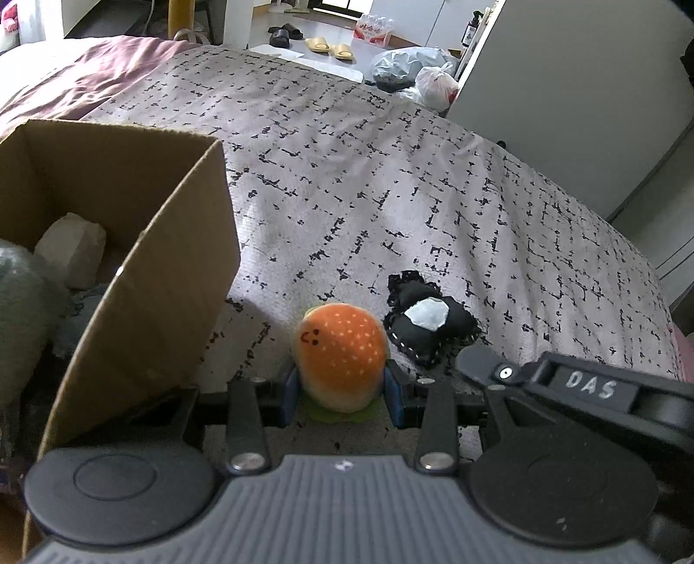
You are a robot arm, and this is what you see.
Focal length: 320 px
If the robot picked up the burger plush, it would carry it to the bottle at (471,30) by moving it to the right in the frame.
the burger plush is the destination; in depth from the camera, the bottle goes closer
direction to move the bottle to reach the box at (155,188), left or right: left
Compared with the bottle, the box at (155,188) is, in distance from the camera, closer.
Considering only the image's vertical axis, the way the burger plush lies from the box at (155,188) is down.
